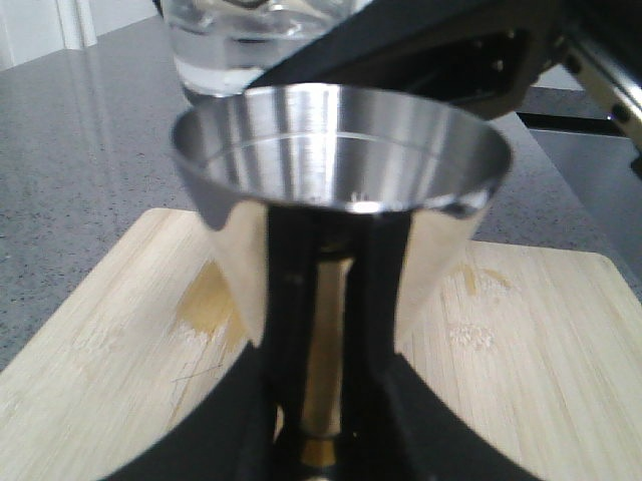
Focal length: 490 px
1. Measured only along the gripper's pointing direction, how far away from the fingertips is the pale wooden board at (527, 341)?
9.1 centimeters
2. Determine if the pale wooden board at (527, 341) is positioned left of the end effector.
No
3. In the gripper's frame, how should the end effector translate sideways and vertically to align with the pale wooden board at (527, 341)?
9.3 centimeters to the right, 5.7 centimeters down
